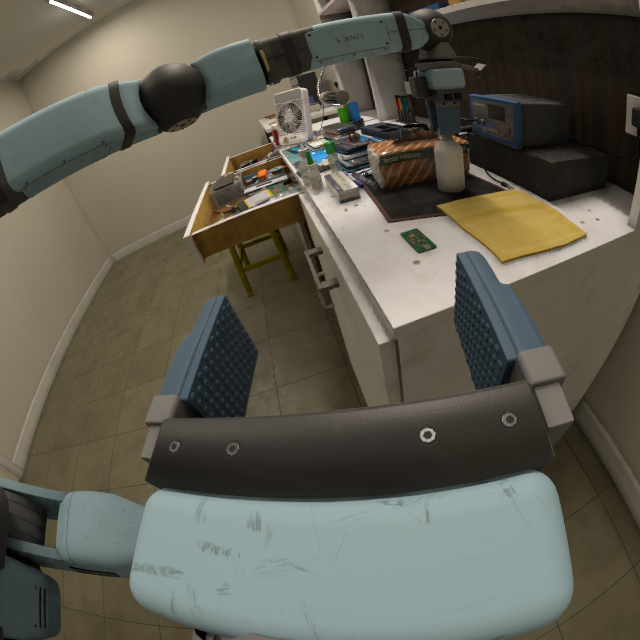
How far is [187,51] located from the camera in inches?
79.02

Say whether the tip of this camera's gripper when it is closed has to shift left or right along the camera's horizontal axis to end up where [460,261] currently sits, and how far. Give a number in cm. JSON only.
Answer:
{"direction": "right", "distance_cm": 4.0}

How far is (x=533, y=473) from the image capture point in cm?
4.6

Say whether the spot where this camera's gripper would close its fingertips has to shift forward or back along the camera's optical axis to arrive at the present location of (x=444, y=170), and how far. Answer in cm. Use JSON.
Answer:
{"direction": "forward", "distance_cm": 34.9}

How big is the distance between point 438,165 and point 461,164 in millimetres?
42

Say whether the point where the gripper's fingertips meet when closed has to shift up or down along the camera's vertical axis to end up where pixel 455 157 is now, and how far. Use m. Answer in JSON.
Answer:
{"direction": "up", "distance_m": 0.273}

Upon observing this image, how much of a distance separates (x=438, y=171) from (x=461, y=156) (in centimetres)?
5.2

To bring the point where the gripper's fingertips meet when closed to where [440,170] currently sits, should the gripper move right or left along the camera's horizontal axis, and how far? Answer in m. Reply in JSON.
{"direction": "right", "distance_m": 0.203}

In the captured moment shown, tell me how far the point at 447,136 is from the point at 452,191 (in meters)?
0.102

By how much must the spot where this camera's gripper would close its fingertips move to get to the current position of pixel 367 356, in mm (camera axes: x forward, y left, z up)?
(365, -65, -63)

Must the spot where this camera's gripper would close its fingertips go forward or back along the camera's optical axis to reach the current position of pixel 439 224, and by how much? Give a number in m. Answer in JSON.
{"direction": "forward", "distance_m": 0.312}

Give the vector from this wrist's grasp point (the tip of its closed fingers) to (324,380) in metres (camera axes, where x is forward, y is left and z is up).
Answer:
(1.107, -0.008, -0.246)

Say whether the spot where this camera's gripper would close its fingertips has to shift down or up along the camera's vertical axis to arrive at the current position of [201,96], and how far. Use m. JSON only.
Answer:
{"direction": "up", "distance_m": 0.285}

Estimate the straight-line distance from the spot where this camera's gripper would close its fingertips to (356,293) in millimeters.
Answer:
282

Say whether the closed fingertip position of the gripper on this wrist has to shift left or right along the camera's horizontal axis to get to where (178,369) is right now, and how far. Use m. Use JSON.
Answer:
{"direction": "left", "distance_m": 0.059}

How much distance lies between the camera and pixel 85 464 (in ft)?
3.854

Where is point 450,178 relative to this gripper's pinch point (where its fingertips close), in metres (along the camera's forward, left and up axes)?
(0.353, -0.220, 0.245)

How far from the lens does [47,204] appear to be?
2097 millimetres

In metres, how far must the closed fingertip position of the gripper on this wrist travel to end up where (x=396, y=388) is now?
0.301

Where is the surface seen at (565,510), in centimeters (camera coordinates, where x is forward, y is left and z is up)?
(61.4, -73.6, -57.1)
